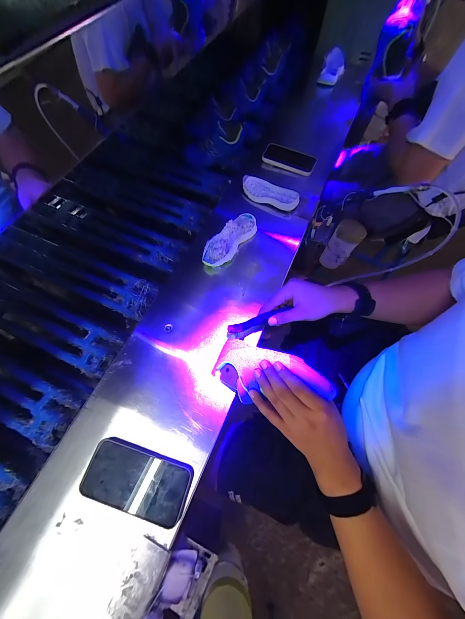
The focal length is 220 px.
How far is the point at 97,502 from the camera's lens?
0.338 metres

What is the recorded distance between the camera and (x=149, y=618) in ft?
0.948

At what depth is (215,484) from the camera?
0.468 metres

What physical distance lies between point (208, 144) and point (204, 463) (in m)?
0.833

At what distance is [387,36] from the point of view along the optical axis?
1.734 ft

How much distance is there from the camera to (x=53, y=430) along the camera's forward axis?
0.414 m

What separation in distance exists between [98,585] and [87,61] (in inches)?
49.95

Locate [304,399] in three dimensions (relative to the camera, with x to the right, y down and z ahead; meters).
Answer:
(0.098, 0.122, 0.298)

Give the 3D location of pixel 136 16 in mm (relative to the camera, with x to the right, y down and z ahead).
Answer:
(-284, -870, 648)

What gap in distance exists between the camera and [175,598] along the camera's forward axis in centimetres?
33.4

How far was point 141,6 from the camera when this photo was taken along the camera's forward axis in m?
0.646

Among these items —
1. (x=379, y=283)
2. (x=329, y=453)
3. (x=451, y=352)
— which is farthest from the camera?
(x=379, y=283)

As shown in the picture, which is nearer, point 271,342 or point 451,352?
point 451,352

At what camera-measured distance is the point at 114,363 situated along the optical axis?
0.428m

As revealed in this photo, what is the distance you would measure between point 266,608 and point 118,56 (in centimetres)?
204.2

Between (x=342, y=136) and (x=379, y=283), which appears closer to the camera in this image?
(x=379, y=283)

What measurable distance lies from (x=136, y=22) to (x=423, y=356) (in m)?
1.137

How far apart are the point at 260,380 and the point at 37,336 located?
0.512m

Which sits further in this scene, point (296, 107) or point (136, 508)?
point (296, 107)

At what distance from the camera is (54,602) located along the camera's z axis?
300mm

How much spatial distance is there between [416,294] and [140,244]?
626 mm

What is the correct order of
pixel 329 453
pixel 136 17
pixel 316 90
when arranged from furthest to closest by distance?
pixel 316 90 → pixel 136 17 → pixel 329 453

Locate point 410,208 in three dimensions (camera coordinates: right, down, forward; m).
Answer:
(0.506, -0.287, 0.621)
